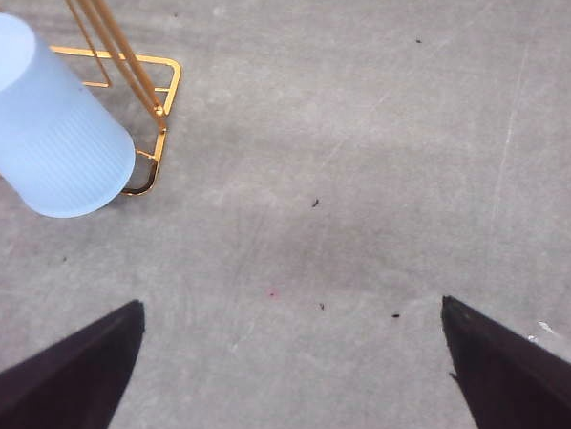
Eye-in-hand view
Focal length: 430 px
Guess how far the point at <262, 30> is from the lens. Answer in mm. 397 millimetres
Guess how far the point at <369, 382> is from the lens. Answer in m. 0.295 metres
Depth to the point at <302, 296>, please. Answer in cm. 31.6 centimetres
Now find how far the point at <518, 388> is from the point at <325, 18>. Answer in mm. 381 millimetres
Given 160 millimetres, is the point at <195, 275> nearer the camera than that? no
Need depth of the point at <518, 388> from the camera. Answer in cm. 8.6 centimetres
